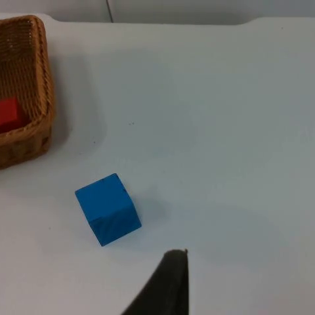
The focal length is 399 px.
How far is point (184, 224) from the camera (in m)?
0.455
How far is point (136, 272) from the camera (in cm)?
42.1
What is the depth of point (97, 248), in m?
0.442
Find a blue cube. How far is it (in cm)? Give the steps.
Location: (108, 208)
Endpoints: (95, 182), (122, 236)
Size in the image = sqrt((122 - 95)^2 + (236 - 182)^2) = 60 px
True size: about 6.8 cm
Depth = focal length * true size / size in the image = 399 * 6.8 / 60 = 45.2 cm
